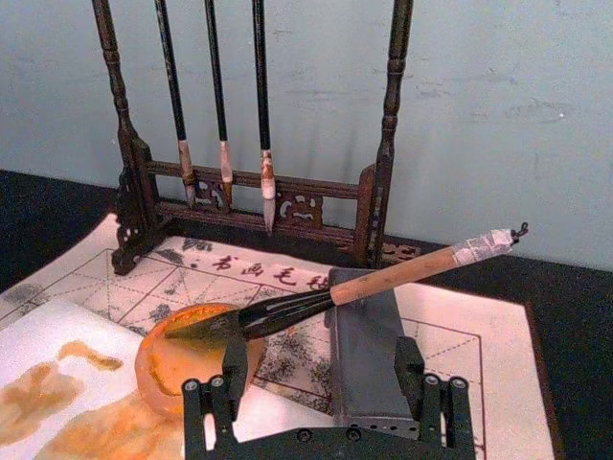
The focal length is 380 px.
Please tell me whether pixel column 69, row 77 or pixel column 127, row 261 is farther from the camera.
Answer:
pixel column 69, row 77
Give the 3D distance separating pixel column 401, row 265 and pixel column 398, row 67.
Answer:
14.2 centimetres
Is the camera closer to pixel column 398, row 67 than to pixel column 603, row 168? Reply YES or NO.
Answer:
YES
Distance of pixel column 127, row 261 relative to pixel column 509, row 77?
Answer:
41.5 centimetres
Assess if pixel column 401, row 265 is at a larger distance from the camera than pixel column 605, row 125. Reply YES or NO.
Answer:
NO
